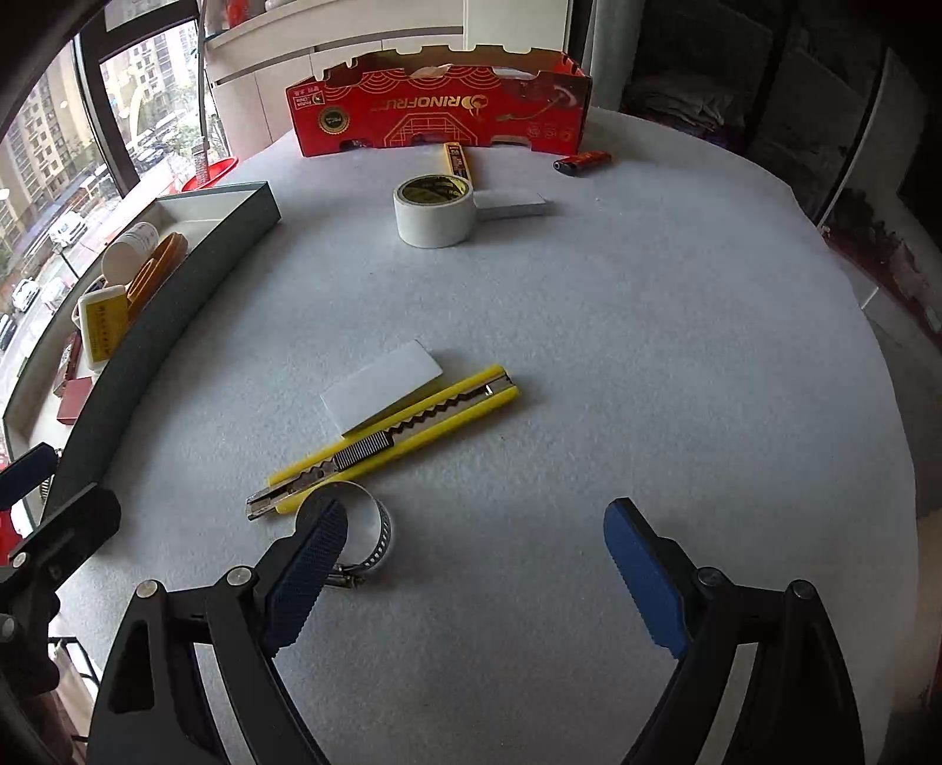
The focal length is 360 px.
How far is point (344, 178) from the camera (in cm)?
25.9
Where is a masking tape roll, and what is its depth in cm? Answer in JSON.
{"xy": [434, 210], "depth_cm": 18.1}
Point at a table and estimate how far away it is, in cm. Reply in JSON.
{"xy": [647, 353], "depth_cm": 16.9}
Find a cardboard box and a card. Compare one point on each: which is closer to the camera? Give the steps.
Cardboard box: at (441, 112), depth: about 25.4 cm
Card: at (382, 389), depth: about 14.7 cm
Depths: 14.7 < 25.4
Closer: card
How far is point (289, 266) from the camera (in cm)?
19.9
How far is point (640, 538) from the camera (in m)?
0.09
